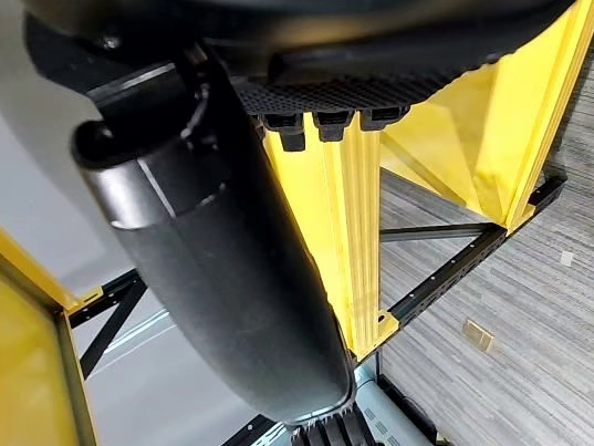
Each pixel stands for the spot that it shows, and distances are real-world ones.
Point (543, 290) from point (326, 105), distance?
Roughly 1.075 meters in a straight line.
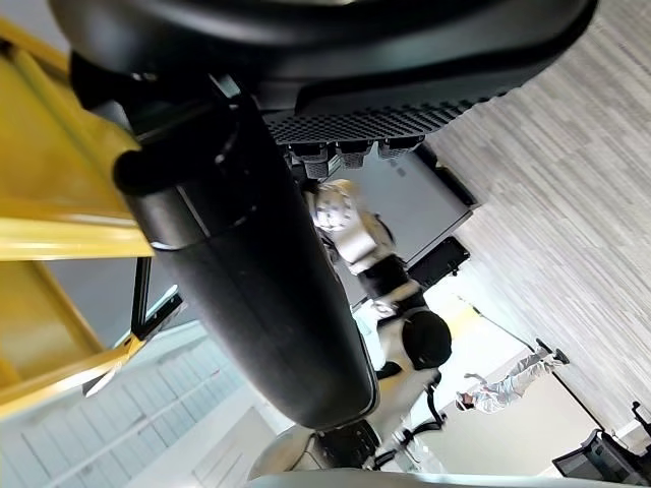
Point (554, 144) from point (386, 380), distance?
Roughly 1.276 meters in a straight line.
